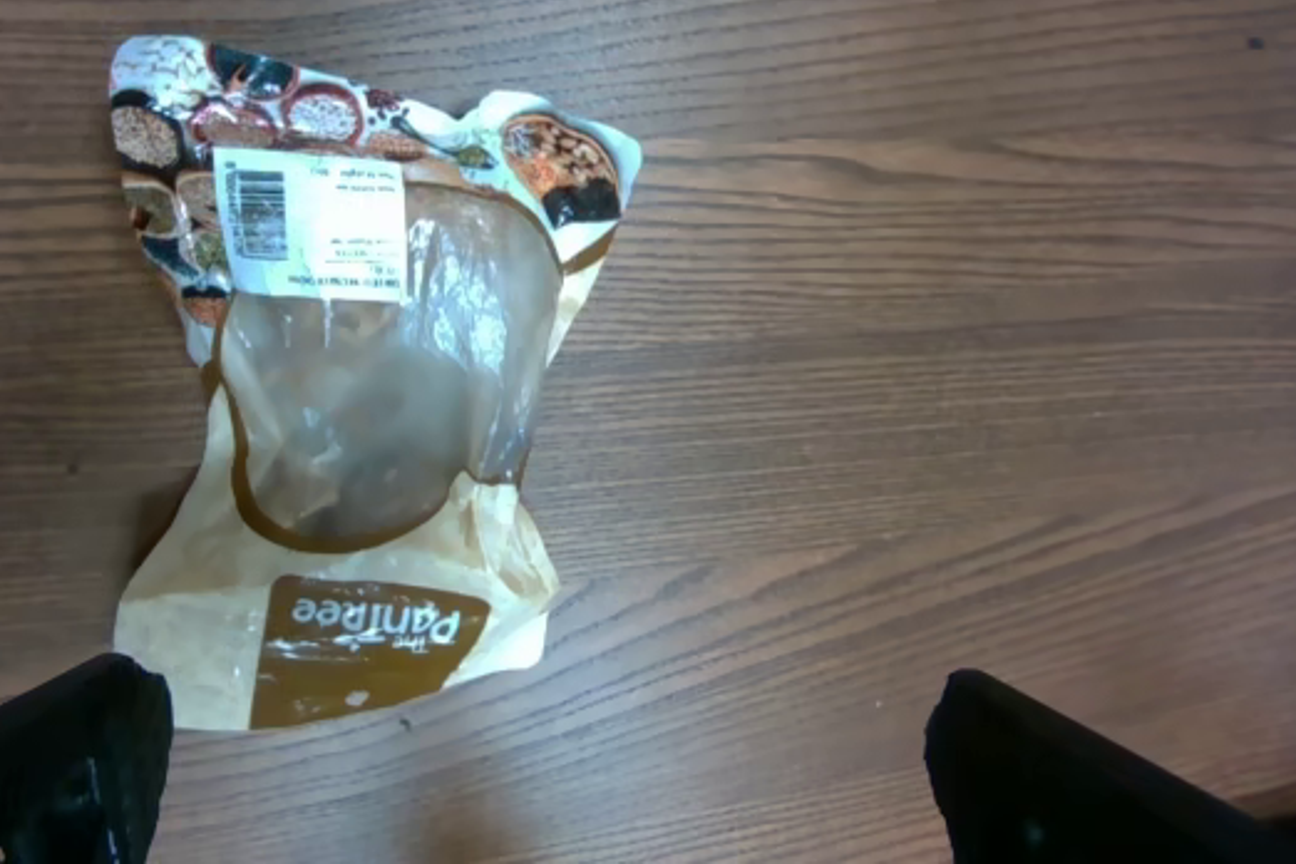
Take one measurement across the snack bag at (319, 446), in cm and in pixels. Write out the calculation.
True size ≈ 20.8 cm
Edge pixels: (272, 726), (380, 90)
Size in pixels = √((380 − 272)² + (726 − 90)²) = 645 px
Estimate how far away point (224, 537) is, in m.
0.258
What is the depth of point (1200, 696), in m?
0.420
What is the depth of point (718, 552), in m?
0.332
